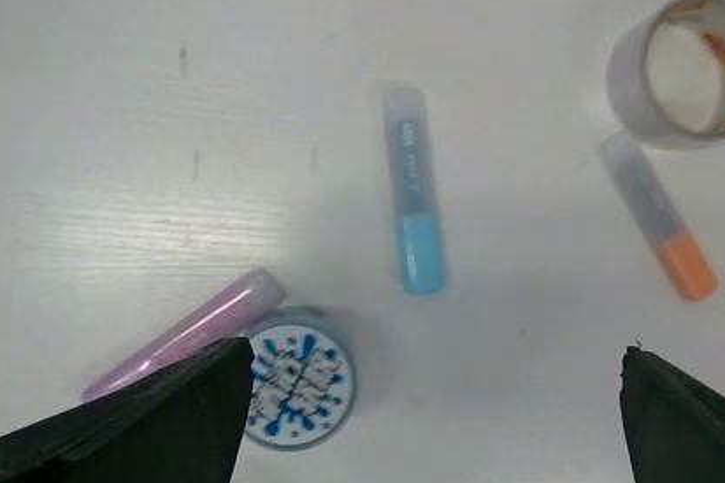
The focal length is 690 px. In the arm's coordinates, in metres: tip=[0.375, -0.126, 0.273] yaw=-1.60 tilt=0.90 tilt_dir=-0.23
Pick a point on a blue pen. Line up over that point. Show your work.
Blue pen: at (402, 104)
Going straight down, the gripper lands at: (343, 305)
Gap right in the image ≈ 0.032 m
Gap up in the image ≈ 0.116 m
Image right, in the arm's axes = (cos(yaw), sin(yaw)) = (cos(-1.60), sin(-1.60)) = (-0.029, -1.000)
Image up, in the arm's axes = (-sin(yaw), cos(yaw)) = (1.000, -0.029)
Move = gap right · image right + gap up · image up = 0.032 · (-0.029, -1.000) + 0.116 · (1.000, -0.029) = (0.115, -0.035) m
Target = tip + move = (0.375, -0.126) + (0.115, -0.035) = (0.490, -0.161) m
Length of the move = √(0.115² + (-0.035)²) = 0.120 m
Lined up before moving (within 0.02 m)? 0.120 ≥ 0.02, so no
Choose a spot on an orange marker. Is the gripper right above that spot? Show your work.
Orange marker: at (638, 183)
Going straight down, the gripper lands at: (343, 305)
Gap right in the image ≈ 0.176 m
Gap up in the image ≈ 0.076 m
Image right, in the arm's axes = (cos(yaw), sin(yaw)) = (cos(-1.60), sin(-1.60)) = (-0.029, -1.000)
Image up, in the arm's axes = (-sin(yaw), cos(yaw)) = (1.000, -0.029)
Move = gap right · image right + gap up · image up = 0.176 · (-0.029, -1.000) + 0.076 · (1.000, -0.029) = (0.071, -0.178) m
Target = tip + move = (0.375, -0.126) + (0.071, -0.178) = (0.446, -0.304) m
Length of the move = √(0.071² + (-0.178)²) = 0.192 m
Lined up (within 0.02 m)? 0.192 ≥ 0.02, so no
